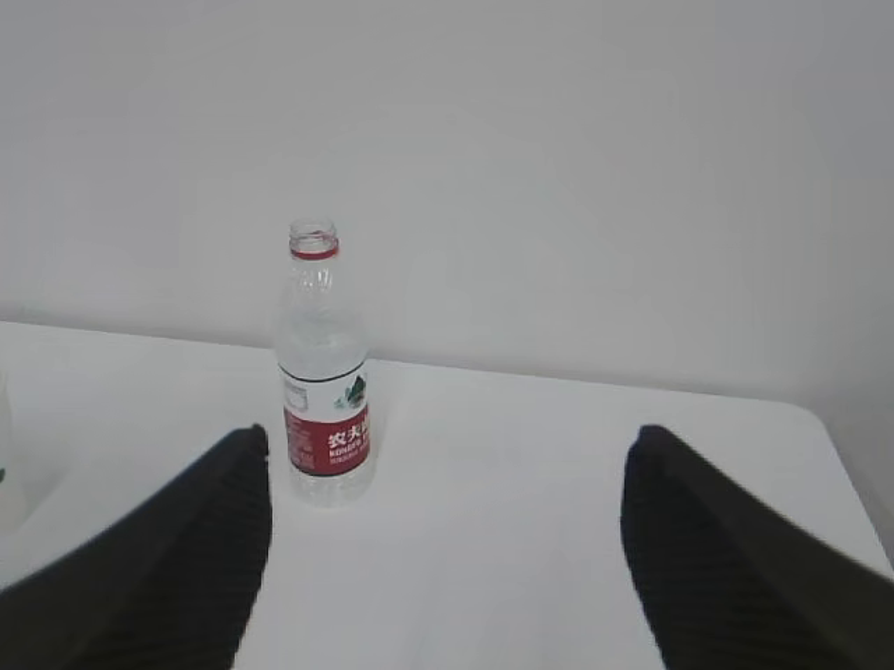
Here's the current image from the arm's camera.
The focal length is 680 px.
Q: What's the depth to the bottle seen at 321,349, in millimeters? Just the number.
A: 459
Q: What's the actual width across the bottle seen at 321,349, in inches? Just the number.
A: 2.3
